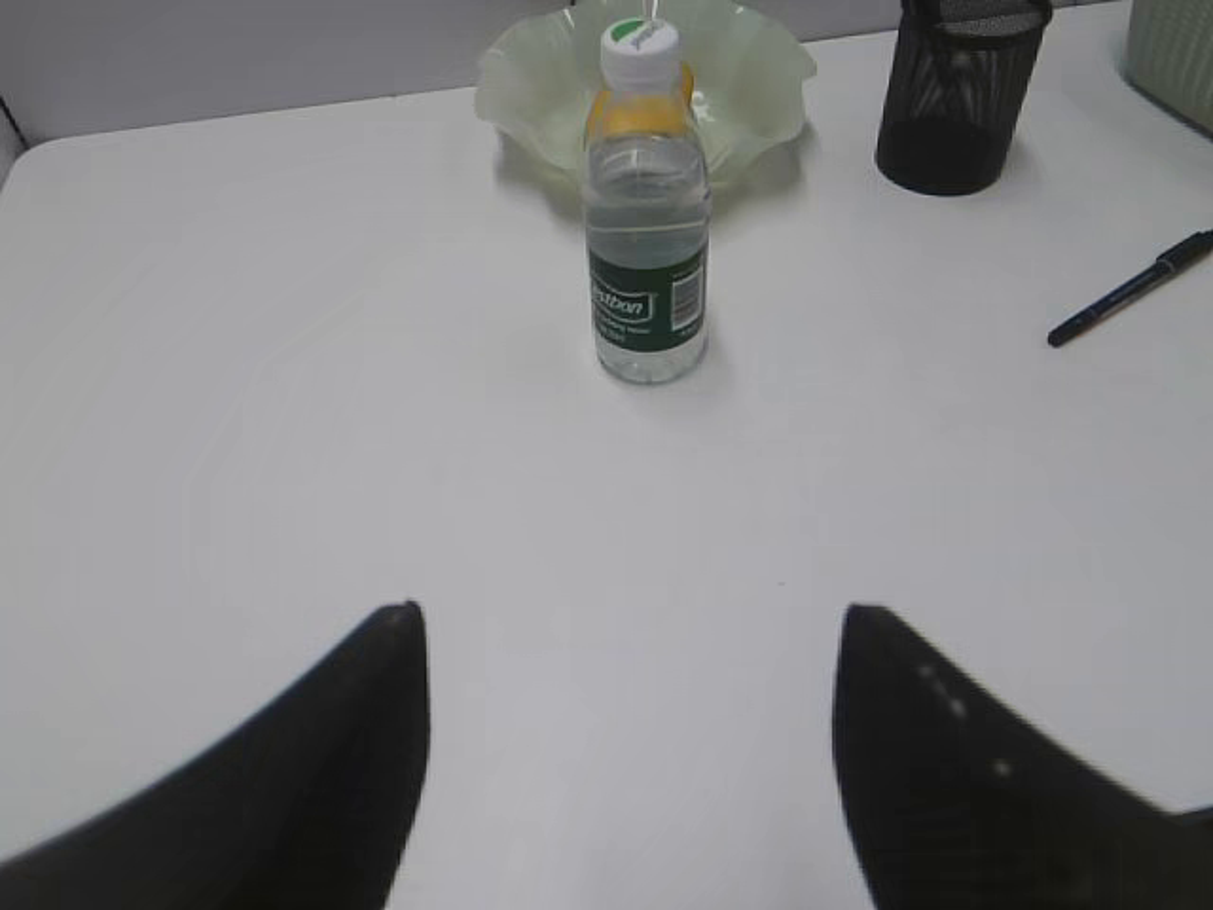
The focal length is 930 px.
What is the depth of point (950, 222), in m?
0.56
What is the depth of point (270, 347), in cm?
51.3
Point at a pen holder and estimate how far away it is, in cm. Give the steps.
Position in the image: (967, 52)
Opposite edges: (889, 80), (1019, 103)
Apparent size = √((1019 - 889)² + (103 - 80)²) = 132 px
Real size ≈ 7.5 cm
Distance from the camera = focal length · real size / apparent size = 930 · 7.5 / 132 = 52.8 cm
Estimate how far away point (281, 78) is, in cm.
65.9
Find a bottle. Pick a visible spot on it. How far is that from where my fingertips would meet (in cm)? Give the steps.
Where the fingertips would meet: pixel (624, 669), depth ≈ 12.0 cm
Bottle: pixel (647, 194), depth ≈ 39.9 cm
Ahead = object depth - fingertip depth = 39.9 - 12.0 = 27.9 cm
Right of the fingertips ≈ 1.5 cm
Down from the fingertips ≈ -13.0 cm
Total distance = √(ahead² + right² + down²) = √(27.9² + 1.5² + (-13.0)²) = 30.8 cm
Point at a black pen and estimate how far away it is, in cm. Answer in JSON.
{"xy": [1189, 251], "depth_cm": 51.8}
